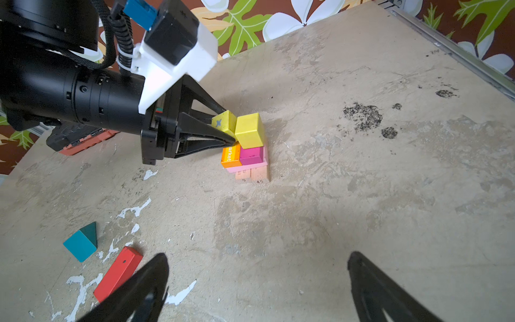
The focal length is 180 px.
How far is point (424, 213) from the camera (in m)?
0.187
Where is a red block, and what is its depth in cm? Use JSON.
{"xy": [122, 269], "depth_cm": 24.3}
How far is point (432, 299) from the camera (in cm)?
15.4
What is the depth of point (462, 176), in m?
0.193
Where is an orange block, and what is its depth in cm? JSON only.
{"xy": [231, 152], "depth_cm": 25.3}
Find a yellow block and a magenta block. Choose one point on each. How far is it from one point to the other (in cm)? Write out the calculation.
Yellow block: at (249, 132), depth ≈ 22.1 cm
Magenta block: at (251, 156), depth ≈ 23.8 cm
Gap across the image ≈ 2.7 cm
Depth gap = 23.8 − 22.1 = 1.7 cm
Total distance = √(gap across the image² + depth gap²) = √(2.7² + 1.7²) = 3.2 cm
